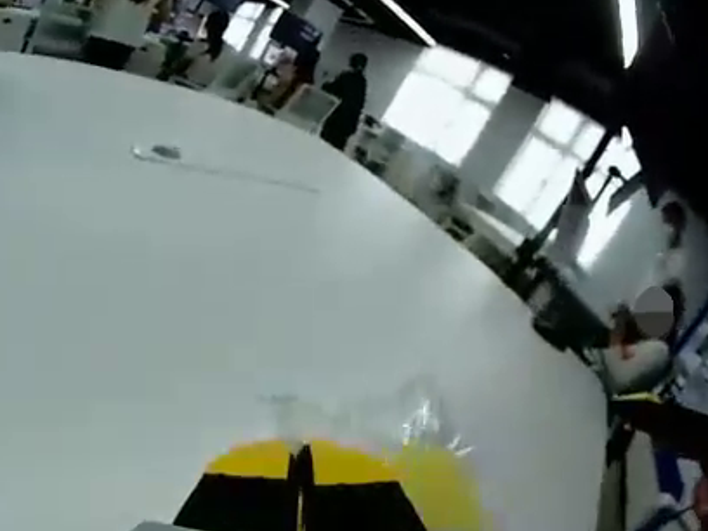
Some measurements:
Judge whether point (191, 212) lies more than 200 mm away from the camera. yes
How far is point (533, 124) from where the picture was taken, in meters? 4.076 m
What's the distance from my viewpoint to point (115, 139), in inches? 13.6 in
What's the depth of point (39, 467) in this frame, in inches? 3.3 in
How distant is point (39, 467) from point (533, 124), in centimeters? 505.0 cm
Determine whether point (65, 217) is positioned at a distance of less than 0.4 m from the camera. yes
